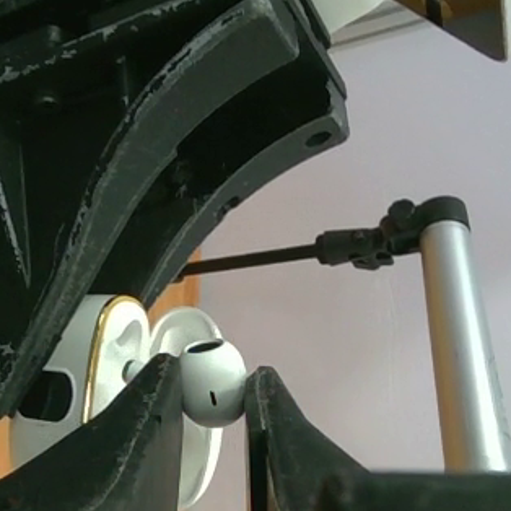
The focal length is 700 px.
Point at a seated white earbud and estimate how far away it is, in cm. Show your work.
Position in the image: (210, 360)
Endpoints: (212, 341), (218, 427)
Span in pixels = √((218 − 212)² + (427 − 341)²) = 86 px
Real span ≈ 1.8 cm
Depth = focal length × real span ÷ span in pixels = 700 × 1.8 ÷ 86 = 14.7 cm
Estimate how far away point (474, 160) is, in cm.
75.3
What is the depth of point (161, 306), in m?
0.774
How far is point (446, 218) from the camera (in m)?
0.426
